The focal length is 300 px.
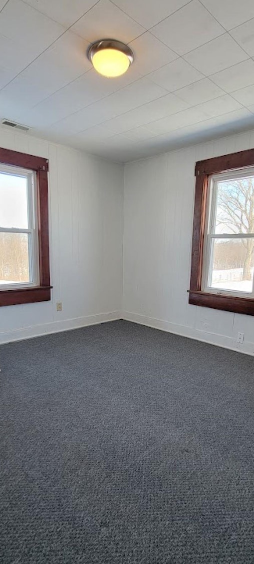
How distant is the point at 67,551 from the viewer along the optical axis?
1144 millimetres

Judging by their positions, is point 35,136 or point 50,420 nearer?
point 50,420

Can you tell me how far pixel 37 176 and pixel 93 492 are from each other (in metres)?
3.54

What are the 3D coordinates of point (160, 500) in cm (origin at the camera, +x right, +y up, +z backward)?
(16, -107, -140)

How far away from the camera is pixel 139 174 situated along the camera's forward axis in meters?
4.68

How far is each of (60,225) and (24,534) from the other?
3502 millimetres

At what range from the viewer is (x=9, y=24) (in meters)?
1.92

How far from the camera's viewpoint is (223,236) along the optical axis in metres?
3.72

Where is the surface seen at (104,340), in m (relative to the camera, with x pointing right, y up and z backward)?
(-0.29, -0.78, -3.92)

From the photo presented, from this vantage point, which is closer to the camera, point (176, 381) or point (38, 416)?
point (38, 416)

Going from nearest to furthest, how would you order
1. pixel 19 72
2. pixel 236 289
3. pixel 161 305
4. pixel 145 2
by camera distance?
pixel 145 2 → pixel 19 72 → pixel 236 289 → pixel 161 305

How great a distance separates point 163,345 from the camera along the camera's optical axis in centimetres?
372

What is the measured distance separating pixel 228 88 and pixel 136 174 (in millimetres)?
2308

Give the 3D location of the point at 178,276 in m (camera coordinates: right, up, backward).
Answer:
(0.72, 0.07, -4.21)

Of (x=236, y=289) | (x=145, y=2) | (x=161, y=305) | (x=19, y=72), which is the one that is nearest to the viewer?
(x=145, y=2)

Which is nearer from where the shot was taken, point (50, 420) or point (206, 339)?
point (50, 420)

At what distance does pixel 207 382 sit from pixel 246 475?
3.74 ft

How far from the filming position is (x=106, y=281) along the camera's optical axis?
16.0 feet

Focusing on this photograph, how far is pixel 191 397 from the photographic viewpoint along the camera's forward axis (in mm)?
2418

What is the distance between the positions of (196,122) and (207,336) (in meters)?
2.48

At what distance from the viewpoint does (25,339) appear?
3897mm

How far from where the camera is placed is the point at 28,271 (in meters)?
3.97

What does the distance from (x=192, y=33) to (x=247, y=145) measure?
1.78 m
